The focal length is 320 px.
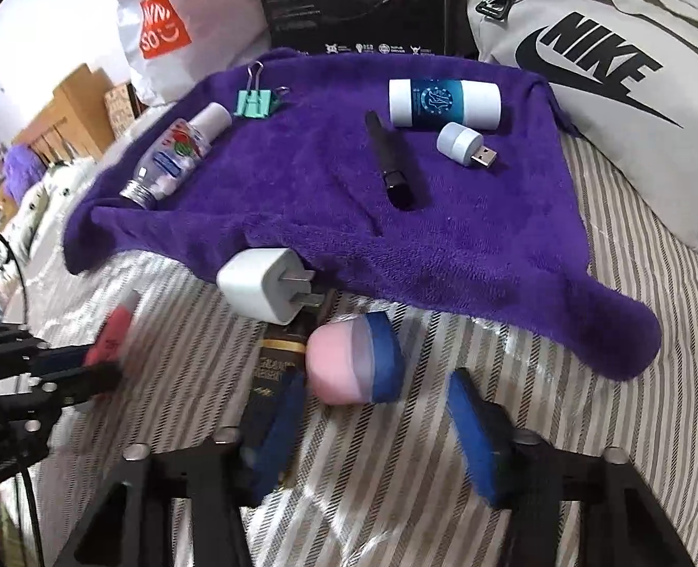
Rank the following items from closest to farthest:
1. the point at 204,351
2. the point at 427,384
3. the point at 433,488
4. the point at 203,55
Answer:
the point at 433,488 < the point at 427,384 < the point at 204,351 < the point at 203,55

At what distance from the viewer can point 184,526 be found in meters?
0.104

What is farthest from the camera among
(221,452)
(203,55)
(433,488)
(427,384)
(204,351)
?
(203,55)

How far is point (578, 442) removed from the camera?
0.318ft

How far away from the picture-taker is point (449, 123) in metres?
0.170

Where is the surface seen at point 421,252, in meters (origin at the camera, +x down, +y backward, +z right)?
(-0.011, -0.112, 0.026)

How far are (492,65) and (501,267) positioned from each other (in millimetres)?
202

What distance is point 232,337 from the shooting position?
15.2 cm

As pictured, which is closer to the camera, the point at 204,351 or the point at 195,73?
the point at 204,351

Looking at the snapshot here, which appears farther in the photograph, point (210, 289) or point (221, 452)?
point (210, 289)

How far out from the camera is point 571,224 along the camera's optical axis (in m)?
0.109

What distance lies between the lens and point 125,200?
0.188 meters

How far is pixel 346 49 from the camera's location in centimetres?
29.4

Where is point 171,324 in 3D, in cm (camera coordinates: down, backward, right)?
(2.3, -16.3, -10.2)

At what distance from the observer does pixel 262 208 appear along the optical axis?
0.188 m

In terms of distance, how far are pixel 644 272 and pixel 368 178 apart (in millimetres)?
179

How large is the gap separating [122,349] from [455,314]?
0.192 metres

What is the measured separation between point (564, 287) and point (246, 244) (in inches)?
5.05

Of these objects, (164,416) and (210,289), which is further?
(210,289)

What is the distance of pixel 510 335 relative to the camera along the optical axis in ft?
0.418

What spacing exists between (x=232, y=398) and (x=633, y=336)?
0.577 ft

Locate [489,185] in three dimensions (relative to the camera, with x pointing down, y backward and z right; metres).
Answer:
(-0.058, -0.168, 0.081)

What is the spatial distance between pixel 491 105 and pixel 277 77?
0.672ft
